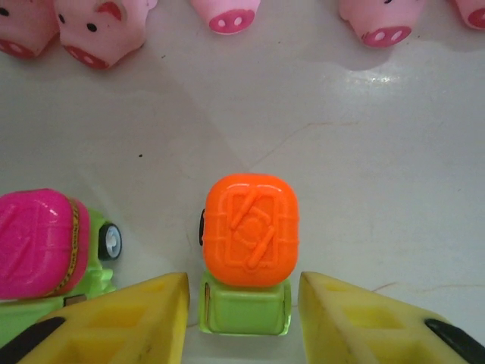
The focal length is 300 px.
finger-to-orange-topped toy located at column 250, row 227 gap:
3.0 cm
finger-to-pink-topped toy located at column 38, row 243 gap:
5.9 cm
